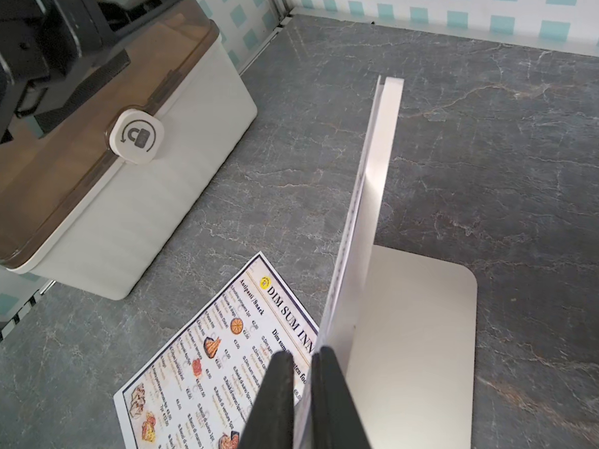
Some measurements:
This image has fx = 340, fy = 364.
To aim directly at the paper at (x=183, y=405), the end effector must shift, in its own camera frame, down.
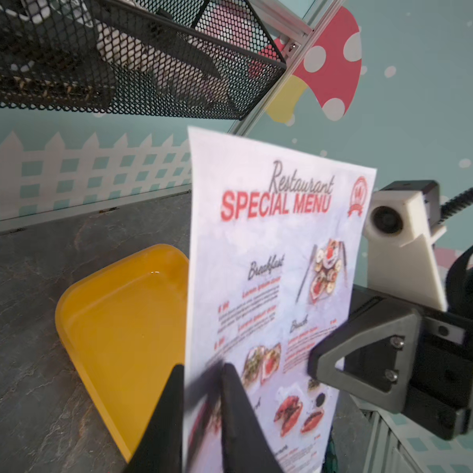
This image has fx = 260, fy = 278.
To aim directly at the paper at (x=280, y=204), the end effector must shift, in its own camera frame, up.
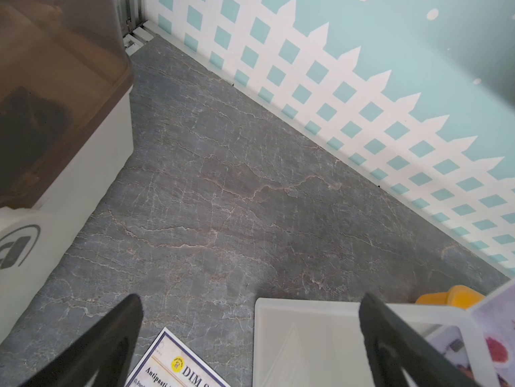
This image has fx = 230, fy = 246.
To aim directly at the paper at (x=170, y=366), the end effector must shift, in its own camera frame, down.
